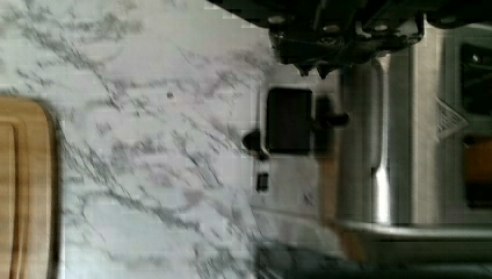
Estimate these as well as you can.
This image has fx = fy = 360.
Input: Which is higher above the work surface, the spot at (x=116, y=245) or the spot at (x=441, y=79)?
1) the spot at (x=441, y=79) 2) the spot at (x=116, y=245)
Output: 1
